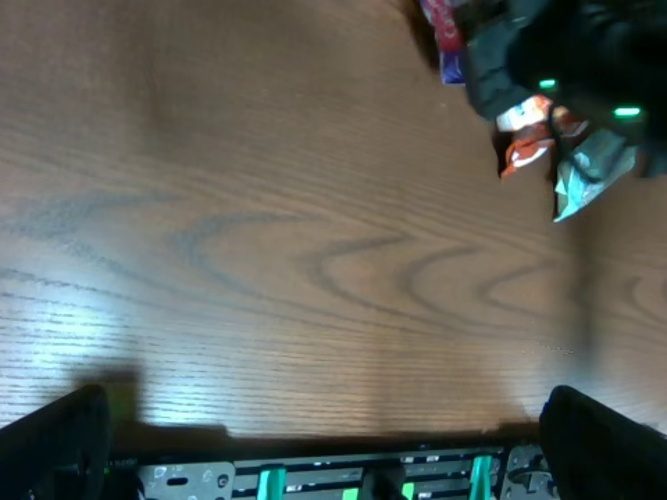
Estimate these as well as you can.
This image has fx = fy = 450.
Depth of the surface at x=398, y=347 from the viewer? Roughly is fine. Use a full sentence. The surface at x=398, y=347 appears at a camera distance of 18 inches.
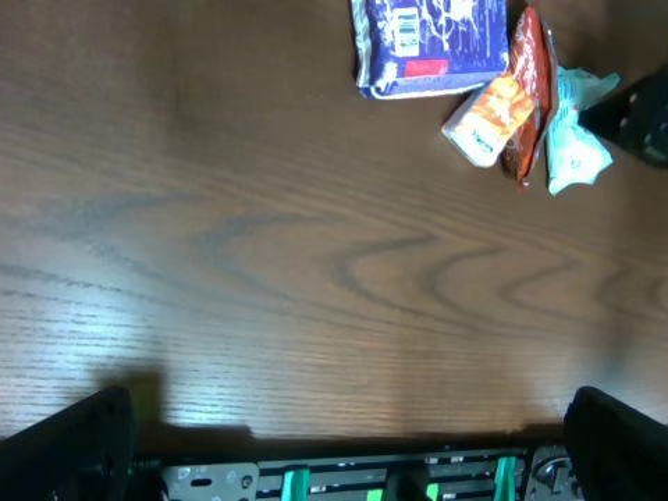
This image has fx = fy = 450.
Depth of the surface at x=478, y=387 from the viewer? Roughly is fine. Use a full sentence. The surface at x=478, y=387 appears at a camera distance of 19 inches.
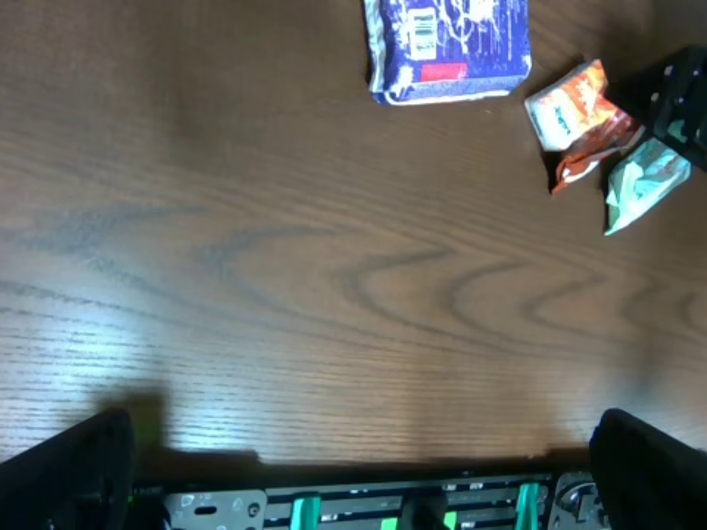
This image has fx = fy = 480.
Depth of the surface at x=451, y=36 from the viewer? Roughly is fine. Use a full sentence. The surface at x=451, y=36 appears at a camera distance of 14 inches.
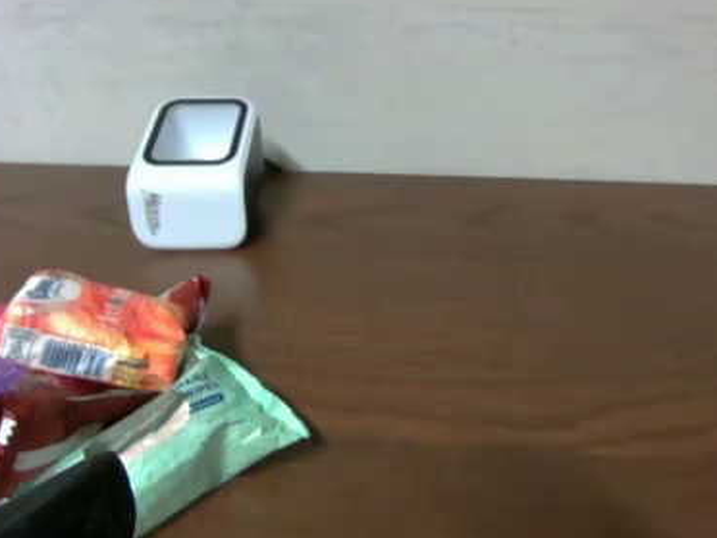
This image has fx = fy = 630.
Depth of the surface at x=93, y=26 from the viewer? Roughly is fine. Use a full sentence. The surface at x=93, y=26 appears at a camera distance of 23 inches.
